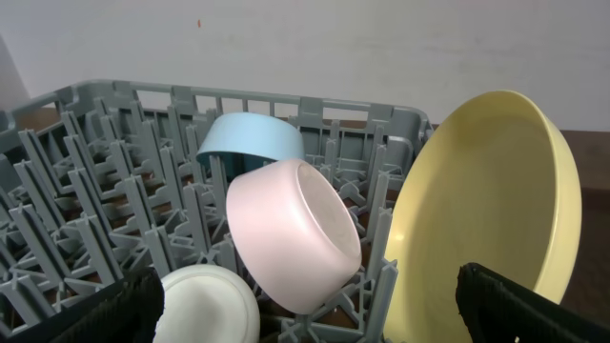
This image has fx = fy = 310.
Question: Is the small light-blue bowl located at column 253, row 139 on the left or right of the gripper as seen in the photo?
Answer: left

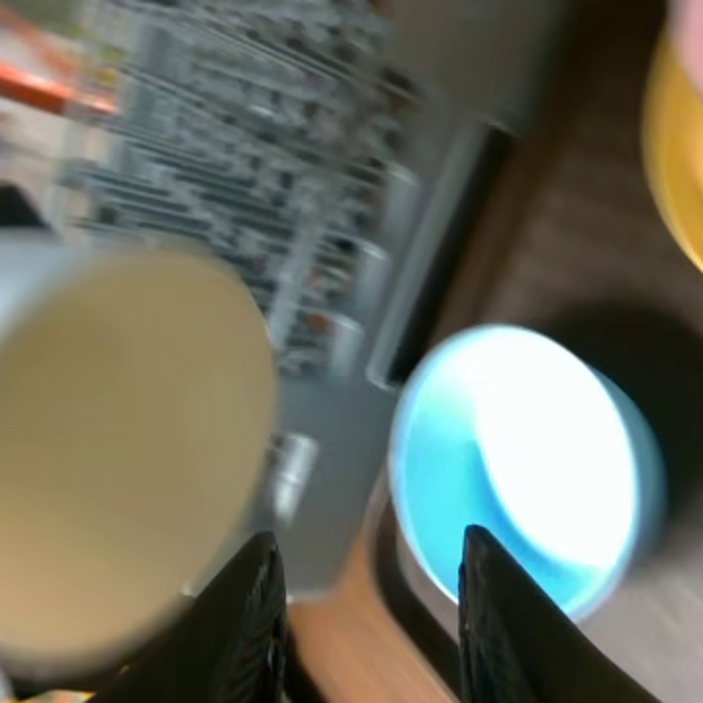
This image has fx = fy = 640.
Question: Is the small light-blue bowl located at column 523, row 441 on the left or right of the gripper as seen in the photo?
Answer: right

